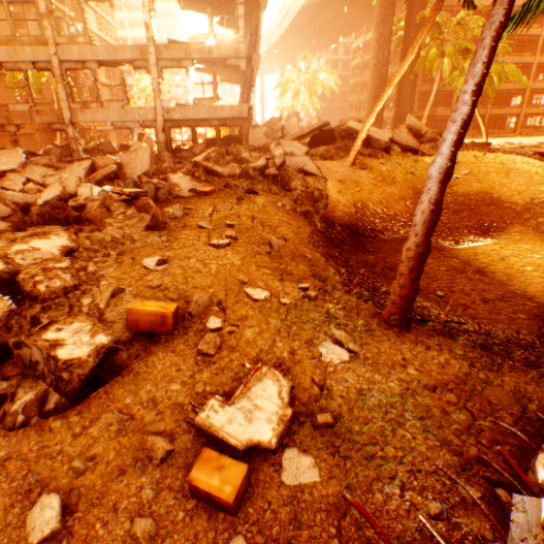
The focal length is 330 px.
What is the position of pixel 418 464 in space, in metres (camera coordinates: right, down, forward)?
(1.53, 2.01, 3.65)

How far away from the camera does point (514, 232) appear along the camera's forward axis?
50.9 ft

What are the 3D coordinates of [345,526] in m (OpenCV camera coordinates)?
(0.66, 2.31, 3.16)

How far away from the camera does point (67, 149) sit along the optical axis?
18.5 meters

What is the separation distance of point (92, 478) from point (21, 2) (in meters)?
22.2

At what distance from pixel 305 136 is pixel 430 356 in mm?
16832

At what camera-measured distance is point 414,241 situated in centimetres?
617

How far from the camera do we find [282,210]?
12.2 m

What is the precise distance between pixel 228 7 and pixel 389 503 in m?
23.8

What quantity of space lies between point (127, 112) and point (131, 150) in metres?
5.84

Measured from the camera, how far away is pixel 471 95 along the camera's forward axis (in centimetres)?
567

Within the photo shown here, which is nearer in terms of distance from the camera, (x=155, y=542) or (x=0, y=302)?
(x=155, y=542)

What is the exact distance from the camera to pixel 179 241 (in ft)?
27.0

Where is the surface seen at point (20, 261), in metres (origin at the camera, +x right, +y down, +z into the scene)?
(-5.00, -0.21, 6.29)

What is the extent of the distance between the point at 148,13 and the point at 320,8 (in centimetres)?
3484

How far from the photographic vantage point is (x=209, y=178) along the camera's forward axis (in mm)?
13247

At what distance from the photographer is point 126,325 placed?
523 centimetres

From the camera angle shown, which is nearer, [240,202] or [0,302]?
[0,302]

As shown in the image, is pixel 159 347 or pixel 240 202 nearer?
pixel 159 347

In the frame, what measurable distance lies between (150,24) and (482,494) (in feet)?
70.0

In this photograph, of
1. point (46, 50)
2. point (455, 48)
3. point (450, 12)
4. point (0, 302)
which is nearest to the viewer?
point (0, 302)

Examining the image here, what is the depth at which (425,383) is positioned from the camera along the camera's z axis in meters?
4.66

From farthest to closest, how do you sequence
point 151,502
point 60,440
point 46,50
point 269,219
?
point 46,50, point 269,219, point 60,440, point 151,502
